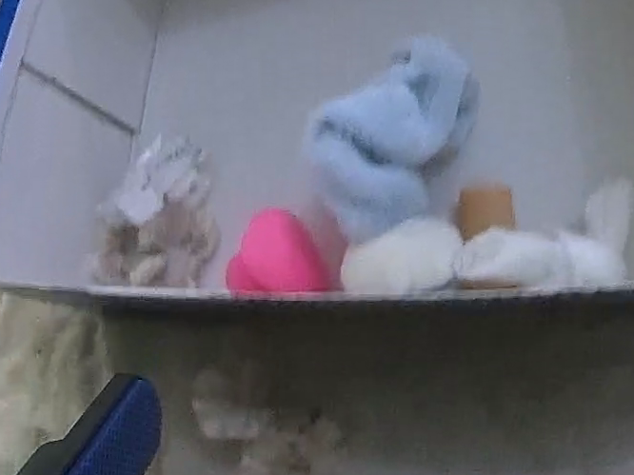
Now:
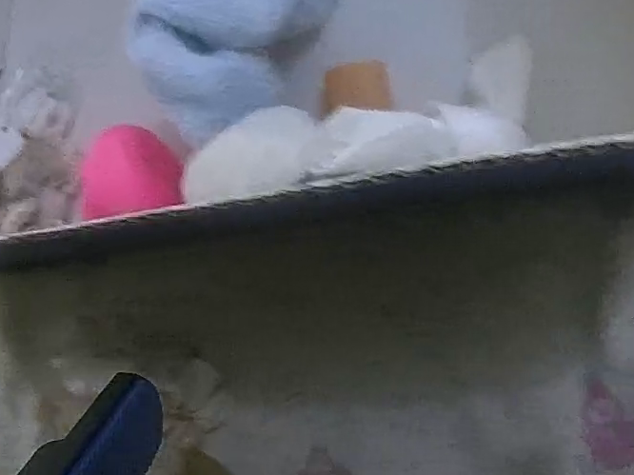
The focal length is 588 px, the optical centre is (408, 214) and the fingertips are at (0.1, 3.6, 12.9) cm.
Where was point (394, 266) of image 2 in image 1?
[502, 359]
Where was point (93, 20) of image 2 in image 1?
[239, 104]
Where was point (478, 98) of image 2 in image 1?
[589, 228]
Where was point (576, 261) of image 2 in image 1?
out of view
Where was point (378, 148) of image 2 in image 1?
[512, 263]
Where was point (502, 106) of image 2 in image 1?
[607, 236]
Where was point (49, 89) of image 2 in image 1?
[194, 159]
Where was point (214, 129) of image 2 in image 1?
[376, 230]
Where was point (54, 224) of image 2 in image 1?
[189, 283]
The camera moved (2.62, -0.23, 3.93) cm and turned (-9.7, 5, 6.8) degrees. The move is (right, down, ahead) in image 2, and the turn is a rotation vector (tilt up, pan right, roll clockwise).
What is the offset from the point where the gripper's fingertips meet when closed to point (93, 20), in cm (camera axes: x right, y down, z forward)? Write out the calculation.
Same point in image 1: (239, 104)
Lens distortion: too large to triangulate
Depth by eye ≈ 24.7 cm
Right of the camera ≈ -15.4 cm
Down from the camera ≈ -9.5 cm
Offset = (right, down, depth) - fingertips = (-15.4, -9.5, 24.7) - (0.1, 3.6, 12.9) = (-15.5, -13.1, 11.8) cm
Would the fingertips close on that exact spot? no
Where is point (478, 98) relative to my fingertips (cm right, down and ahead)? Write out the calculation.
Same point in image 1: (589, 228)
Lens distortion: too large to triangulate
Depth by eye ≈ 18.7 cm
Right of the camera = (x - centre x) · depth / focal length = (478 - 408) · 18.7 / 588 = 2.2 cm
Down from the camera = (y - centre y) · depth / focal length = (98 - 214) · 18.7 / 588 = -3.7 cm
Offset = (right, down, depth) - fingertips = (2.2, -3.7, 18.7) - (0.1, 3.6, 12.9) = (2.1, -7.3, 5.8) cm
Would the fingertips close on that exact spot? no
